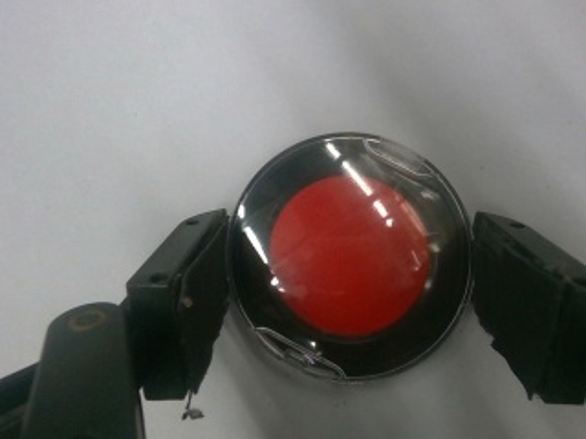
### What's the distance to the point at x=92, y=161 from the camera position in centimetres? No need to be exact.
11

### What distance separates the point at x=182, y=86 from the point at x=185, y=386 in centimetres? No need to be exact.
8

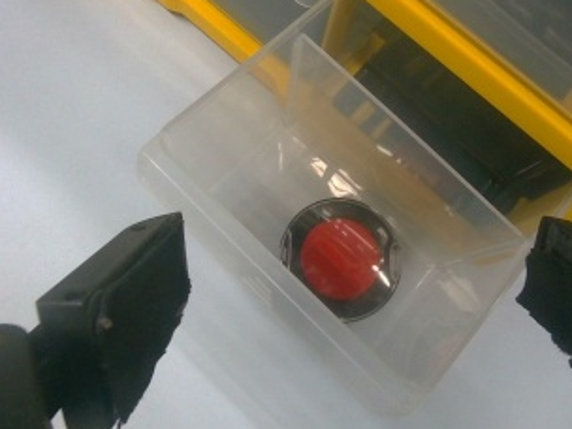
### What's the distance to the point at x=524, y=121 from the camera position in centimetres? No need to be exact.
14

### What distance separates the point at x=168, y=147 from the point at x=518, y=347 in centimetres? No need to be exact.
22

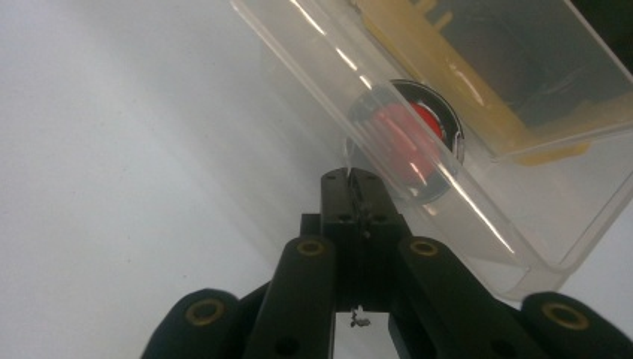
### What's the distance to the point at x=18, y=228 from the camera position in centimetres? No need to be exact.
15

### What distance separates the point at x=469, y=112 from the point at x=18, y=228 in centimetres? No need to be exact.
24

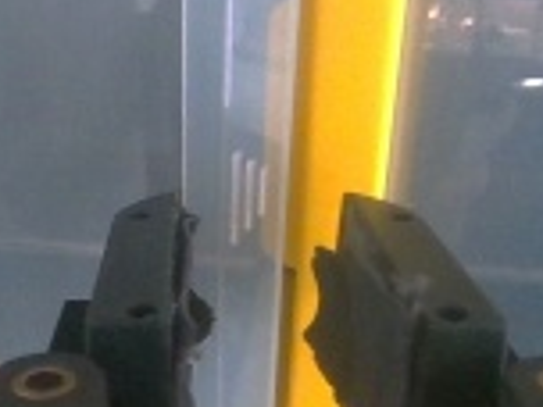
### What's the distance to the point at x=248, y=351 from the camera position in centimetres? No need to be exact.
10

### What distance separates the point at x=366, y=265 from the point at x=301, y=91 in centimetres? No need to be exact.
2

